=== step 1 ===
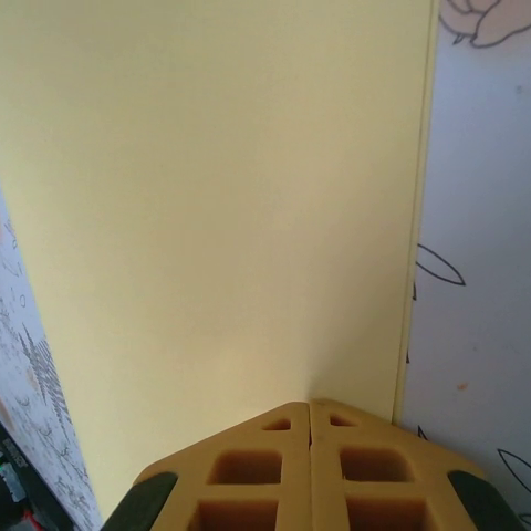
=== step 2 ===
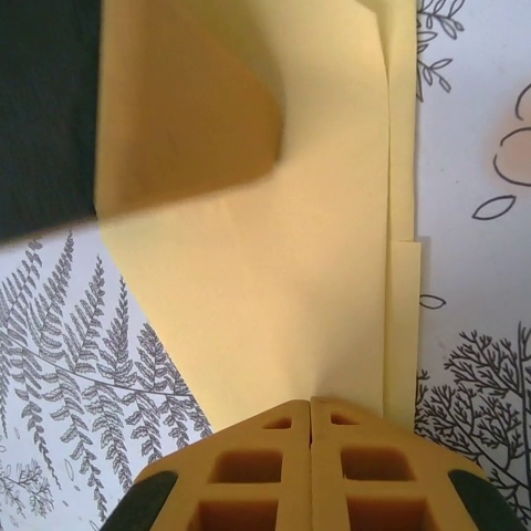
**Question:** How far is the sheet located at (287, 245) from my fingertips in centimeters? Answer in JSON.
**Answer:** {"result_cm": 3.9}

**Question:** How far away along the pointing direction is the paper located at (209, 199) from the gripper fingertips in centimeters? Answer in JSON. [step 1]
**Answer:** {"result_cm": 1.9}

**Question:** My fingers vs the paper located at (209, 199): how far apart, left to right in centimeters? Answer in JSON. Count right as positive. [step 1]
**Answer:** {"right_cm": -2.1}

